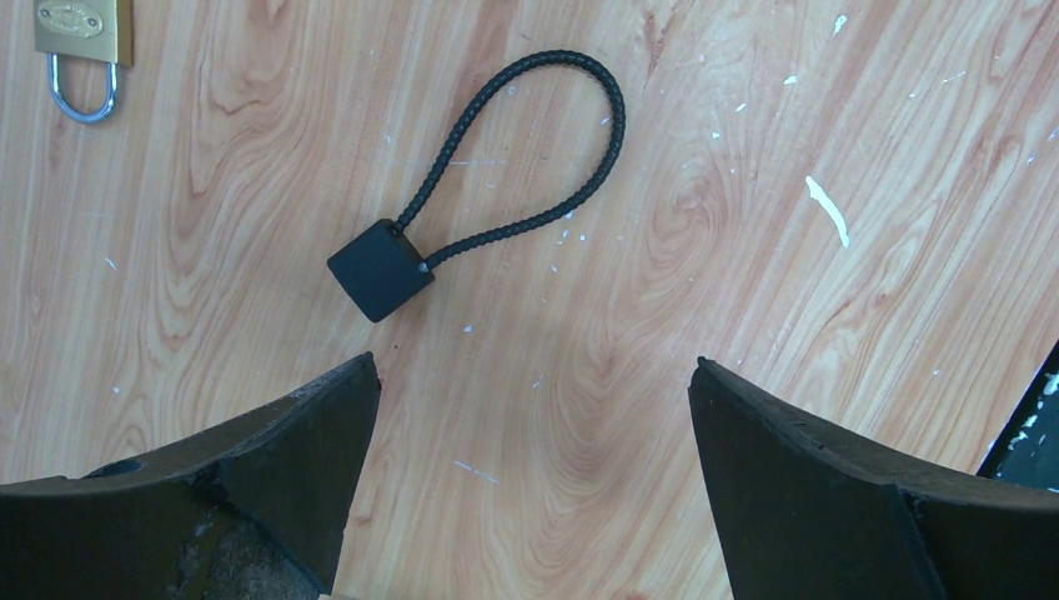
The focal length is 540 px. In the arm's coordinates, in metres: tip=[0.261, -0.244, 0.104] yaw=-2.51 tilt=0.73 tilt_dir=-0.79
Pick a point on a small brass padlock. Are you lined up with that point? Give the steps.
Small brass padlock: at (83, 28)
Going straight down, the gripper lands at: (562, 308)
Gap right in the image ≈ -0.198 m
Gap up in the image ≈ 0.115 m
Image right, in the arm's axes = (cos(yaw), sin(yaw)) = (cos(-2.51), sin(-2.51)) = (-0.807, -0.590)
Image up, in the arm's axes = (-sin(yaw), cos(yaw)) = (0.590, -0.807)
Move = gap right × image right + gap up × image up = -0.198 × (-0.807, -0.590) + 0.115 × (0.590, -0.807) = (0.228, 0.024) m
Target = tip + move = (0.261, -0.244) + (0.228, 0.024) = (0.489, -0.220) m
Length of the move = √(0.228² + 0.024²) = 0.229 m
Lined up (within 0.02 m)? 0.229 ≥ 0.02, so no
